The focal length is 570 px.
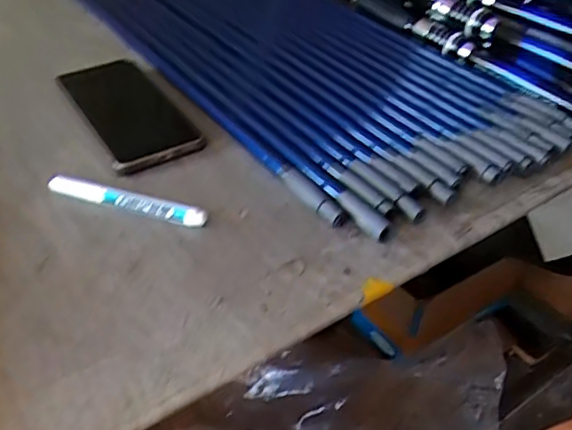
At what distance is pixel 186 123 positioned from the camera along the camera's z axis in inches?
19.05

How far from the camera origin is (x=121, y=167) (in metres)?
0.434

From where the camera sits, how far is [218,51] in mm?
580

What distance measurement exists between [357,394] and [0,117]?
0.700 m

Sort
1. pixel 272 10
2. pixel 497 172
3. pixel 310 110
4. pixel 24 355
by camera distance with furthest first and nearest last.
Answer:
pixel 272 10 → pixel 310 110 → pixel 497 172 → pixel 24 355

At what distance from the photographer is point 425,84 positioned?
52.6 cm

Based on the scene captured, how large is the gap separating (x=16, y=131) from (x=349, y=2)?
0.418 m

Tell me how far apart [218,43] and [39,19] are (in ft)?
0.720

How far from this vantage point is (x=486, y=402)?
938 mm

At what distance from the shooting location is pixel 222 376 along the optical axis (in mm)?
306

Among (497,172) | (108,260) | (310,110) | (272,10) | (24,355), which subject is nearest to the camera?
(24,355)

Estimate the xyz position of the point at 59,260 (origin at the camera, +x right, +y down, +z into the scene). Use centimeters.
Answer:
(-14.6, 3.0, 36.9)

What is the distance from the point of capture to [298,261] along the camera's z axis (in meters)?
0.367

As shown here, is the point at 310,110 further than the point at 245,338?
Yes

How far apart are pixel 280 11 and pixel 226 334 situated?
431 millimetres

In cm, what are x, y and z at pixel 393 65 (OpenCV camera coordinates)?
(10.4, -14.5, 55.4)

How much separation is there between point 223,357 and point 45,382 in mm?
94

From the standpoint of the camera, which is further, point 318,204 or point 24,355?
point 318,204

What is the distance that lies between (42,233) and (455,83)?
379mm

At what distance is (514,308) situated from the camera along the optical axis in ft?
3.933

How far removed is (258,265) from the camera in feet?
1.205

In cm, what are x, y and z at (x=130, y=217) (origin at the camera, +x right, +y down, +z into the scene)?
(-10.8, 0.2, 39.5)
